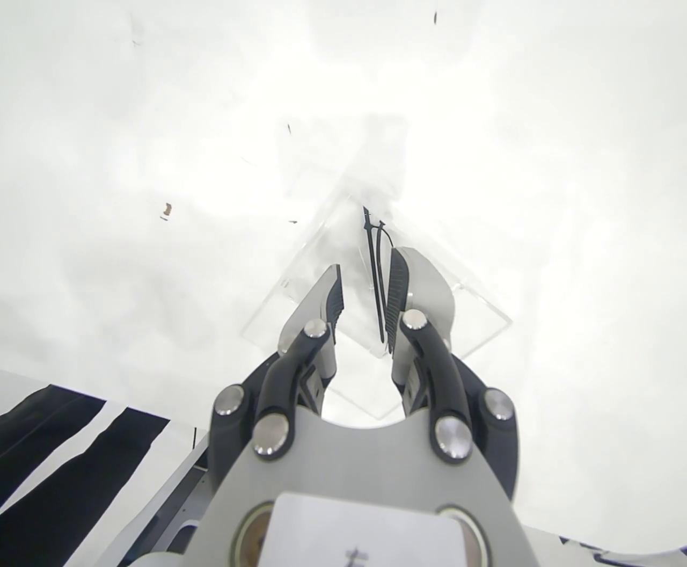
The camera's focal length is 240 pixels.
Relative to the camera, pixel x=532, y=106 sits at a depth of 10.8 centimeters.
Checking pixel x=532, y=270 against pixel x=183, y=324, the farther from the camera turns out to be pixel x=183, y=324.
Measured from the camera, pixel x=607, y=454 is 19.3 centimeters away.
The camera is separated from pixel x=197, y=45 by 10.9 centimeters.
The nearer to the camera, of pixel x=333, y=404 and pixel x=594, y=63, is pixel x=594, y=63.
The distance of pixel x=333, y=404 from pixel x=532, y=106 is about 23.1 centimeters.
